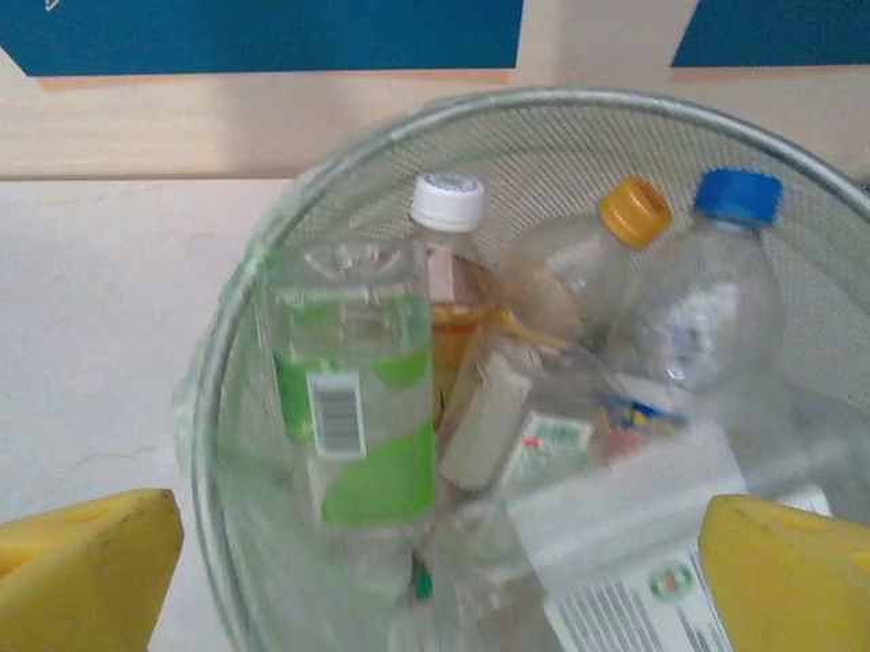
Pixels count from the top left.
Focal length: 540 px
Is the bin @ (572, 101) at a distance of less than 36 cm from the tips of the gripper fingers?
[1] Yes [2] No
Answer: [1] Yes
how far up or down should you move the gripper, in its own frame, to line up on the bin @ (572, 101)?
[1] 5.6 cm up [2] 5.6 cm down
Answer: [1] 5.6 cm up
